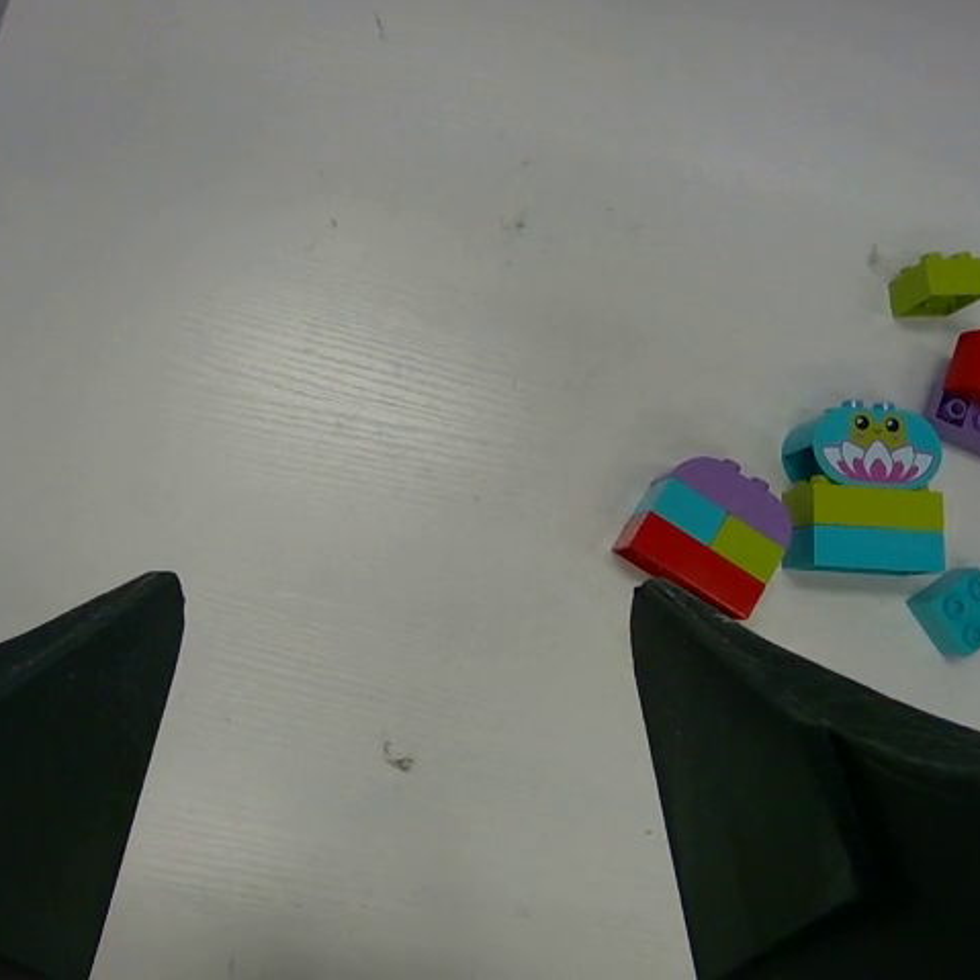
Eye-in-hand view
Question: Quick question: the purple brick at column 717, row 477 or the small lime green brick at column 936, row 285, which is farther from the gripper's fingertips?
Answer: The small lime green brick

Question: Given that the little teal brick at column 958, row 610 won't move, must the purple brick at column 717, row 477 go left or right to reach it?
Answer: Right

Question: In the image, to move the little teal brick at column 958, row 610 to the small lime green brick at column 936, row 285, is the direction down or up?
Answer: Up

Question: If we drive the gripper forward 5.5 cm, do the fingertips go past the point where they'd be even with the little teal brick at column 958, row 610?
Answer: No

